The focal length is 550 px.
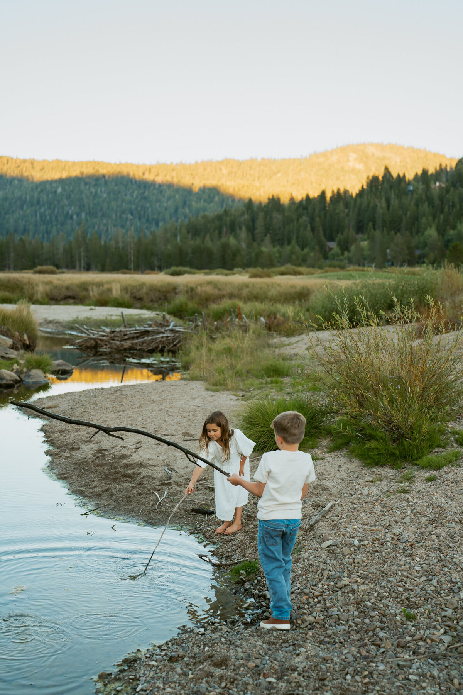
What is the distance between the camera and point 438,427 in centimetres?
630

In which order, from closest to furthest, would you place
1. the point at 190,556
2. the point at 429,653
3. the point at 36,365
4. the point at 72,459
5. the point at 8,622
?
the point at 429,653 → the point at 8,622 → the point at 190,556 → the point at 72,459 → the point at 36,365

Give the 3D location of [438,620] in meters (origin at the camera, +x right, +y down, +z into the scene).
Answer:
(1.27, 1.68, 3.36)

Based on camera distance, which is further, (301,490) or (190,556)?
(190,556)

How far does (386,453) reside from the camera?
6.14m

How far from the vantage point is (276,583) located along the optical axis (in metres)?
3.53

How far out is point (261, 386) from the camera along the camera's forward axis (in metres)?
10.8

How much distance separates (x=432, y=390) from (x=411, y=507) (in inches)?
76.3

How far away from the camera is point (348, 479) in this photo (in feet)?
19.4

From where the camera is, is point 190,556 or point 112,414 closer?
point 190,556

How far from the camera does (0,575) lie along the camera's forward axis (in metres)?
4.42

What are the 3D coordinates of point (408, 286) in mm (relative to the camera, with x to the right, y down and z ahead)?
(5189, -1798, 16109)

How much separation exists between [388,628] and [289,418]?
1.41 metres

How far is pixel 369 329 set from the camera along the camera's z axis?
7.50 meters

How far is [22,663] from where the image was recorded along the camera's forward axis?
3.36 meters

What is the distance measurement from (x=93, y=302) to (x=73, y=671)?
92.2ft

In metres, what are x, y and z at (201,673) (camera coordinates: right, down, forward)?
(-0.17, 1.82, 3.06)

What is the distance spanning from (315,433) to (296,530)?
3983 mm

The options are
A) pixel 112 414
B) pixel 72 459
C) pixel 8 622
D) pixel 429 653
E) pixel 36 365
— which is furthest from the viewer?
pixel 36 365

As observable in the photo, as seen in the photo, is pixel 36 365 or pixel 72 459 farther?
pixel 36 365

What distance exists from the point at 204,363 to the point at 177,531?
26.5ft

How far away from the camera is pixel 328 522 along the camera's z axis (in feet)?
16.4

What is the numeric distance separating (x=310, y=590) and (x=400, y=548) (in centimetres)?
81
